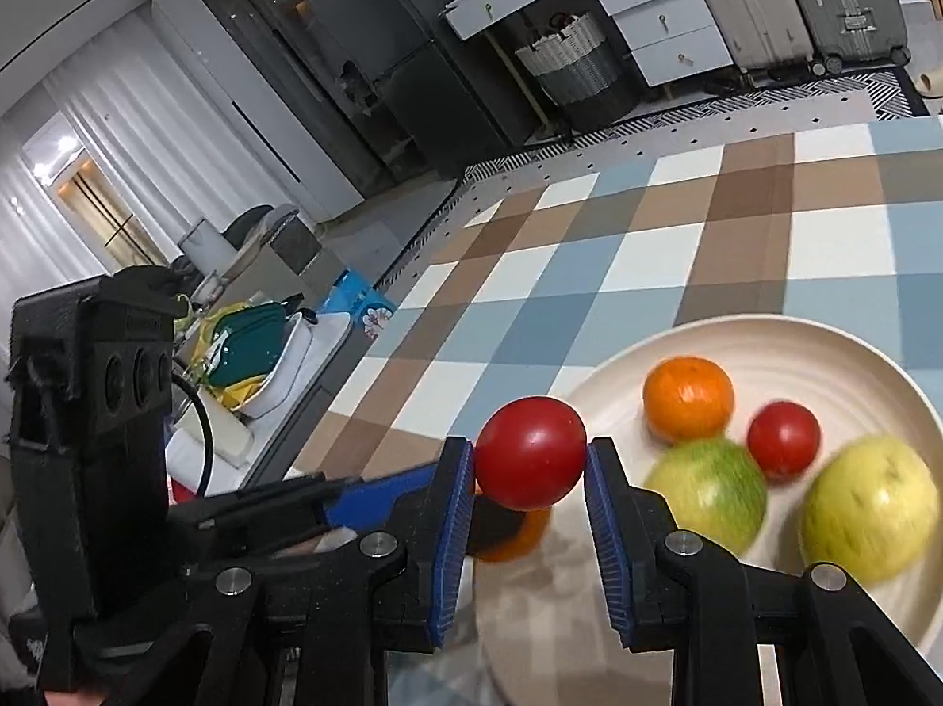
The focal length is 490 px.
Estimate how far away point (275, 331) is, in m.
0.784
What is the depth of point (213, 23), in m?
2.128
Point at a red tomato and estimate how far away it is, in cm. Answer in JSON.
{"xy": [528, 452], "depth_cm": 11.5}
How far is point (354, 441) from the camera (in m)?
0.370
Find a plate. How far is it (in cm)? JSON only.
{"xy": [594, 699], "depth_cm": 14.4}
